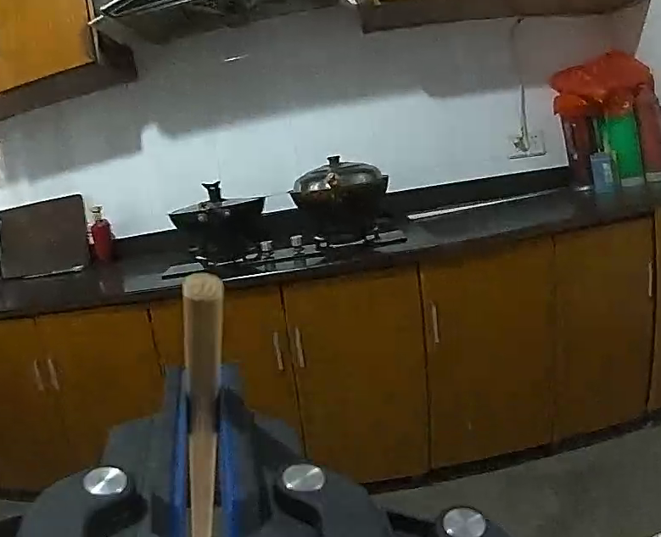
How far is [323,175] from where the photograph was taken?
1.58 metres

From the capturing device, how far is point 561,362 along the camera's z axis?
1.49 m

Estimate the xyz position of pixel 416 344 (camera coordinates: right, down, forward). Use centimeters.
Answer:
(24.7, 21.1, 145.9)

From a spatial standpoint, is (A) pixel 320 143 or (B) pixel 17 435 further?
(A) pixel 320 143

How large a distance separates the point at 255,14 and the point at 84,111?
0.79m

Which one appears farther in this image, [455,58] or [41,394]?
[455,58]

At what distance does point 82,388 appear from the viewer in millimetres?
1452

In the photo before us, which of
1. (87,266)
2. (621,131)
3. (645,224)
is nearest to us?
(645,224)

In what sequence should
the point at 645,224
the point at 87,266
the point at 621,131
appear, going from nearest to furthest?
the point at 645,224 → the point at 621,131 → the point at 87,266

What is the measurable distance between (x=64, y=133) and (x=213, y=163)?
2.130 feet

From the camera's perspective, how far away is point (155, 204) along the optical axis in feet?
6.31

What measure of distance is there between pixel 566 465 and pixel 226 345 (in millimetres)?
1159

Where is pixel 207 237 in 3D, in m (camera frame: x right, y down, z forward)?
(-0.380, -0.095, 1.586)

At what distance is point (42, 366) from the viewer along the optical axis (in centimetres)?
143.4

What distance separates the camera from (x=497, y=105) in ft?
6.24

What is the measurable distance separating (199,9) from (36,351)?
1.25m

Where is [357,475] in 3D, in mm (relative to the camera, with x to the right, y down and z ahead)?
(109, 641, 1547)

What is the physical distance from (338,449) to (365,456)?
9.1 cm

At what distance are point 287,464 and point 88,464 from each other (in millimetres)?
1736

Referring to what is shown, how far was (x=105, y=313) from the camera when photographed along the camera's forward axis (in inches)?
55.51

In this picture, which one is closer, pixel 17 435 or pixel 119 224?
pixel 17 435

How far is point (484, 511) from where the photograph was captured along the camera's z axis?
1371mm

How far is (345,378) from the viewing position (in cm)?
147.1
